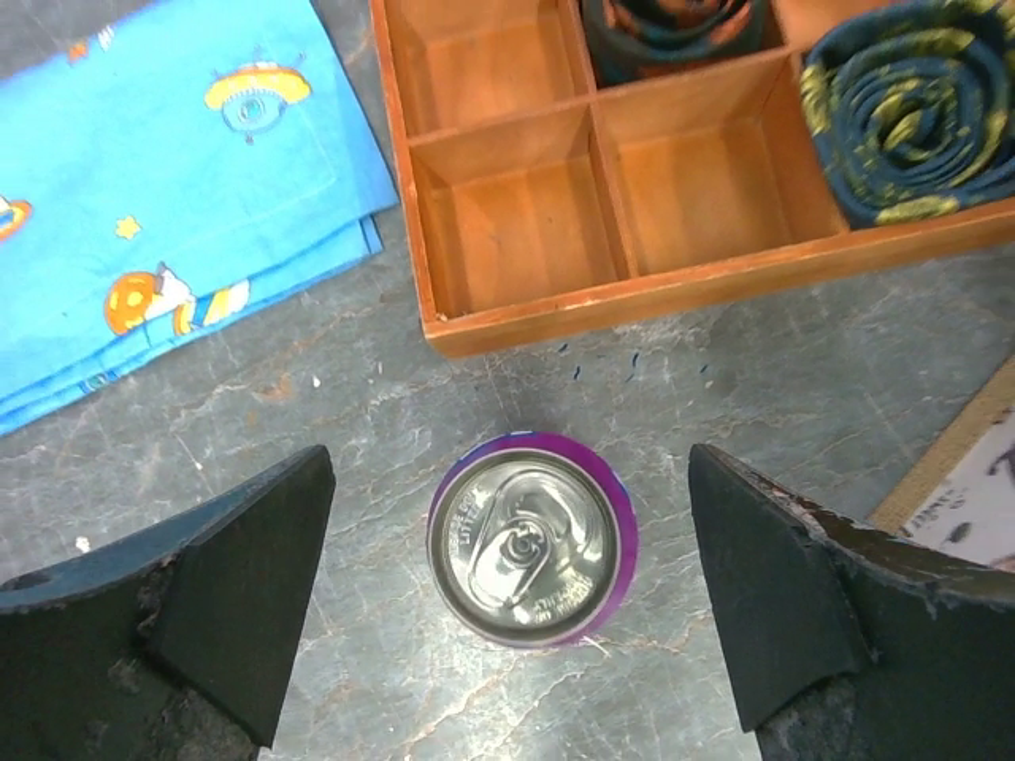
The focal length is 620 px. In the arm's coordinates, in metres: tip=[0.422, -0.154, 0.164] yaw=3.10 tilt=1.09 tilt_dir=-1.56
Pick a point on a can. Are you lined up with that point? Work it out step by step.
Can: at (530, 523)
Where the gripper would land if lowered straight down: (519, 467)
Error right in the image ≈ 0.003 m
Error up in the image ≈ -0.016 m
Image right, in the arm's axes = (cos(yaw), sin(yaw)) = (cos(3.10), sin(3.10)) = (-0.999, 0.042)
Image up, in the arm's axes = (-sin(yaw), cos(yaw)) = (-0.042, -0.999)
Move = error right · image right + error up · image up = 0.003 · (-0.999, 0.042) + (-0.016) · (-0.042, -0.999) = (-0.002, 0.016) m
Goal = tip + move = (0.422, -0.154) + (-0.002, 0.016) = (0.420, -0.138) m
Distance to move = √((-0.002)² + 0.016²) = 0.016 m
Lined up (within 0.02 m)? 0.016 < 0.02, so yes
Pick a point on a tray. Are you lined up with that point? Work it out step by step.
Tray: at (573, 206)
Where the gripper would land if lowered straight down: (519, 467)
Error right in the image ≈ 0.018 m
Error up in the image ≈ 0.132 m
Image right, in the arm's axes = (cos(yaw), sin(yaw)) = (cos(3.10), sin(3.10)) = (-0.999, 0.042)
Image up, in the arm's axes = (-sin(yaw), cos(yaw)) = (-0.042, -0.999)
Move = error right · image right + error up · image up = 0.018 · (-0.999, 0.042) + 0.132 · (-0.042, -0.999) = (-0.024, -0.131) m
Goal = tip + move = (0.422, -0.154) + (-0.024, -0.131) = (0.398, -0.285) m
Distance to move = √((-0.024)² + (-0.131)²) = 0.133 m
Lined up (within 0.02 m)? 0.133 ≥ 0.02, so no
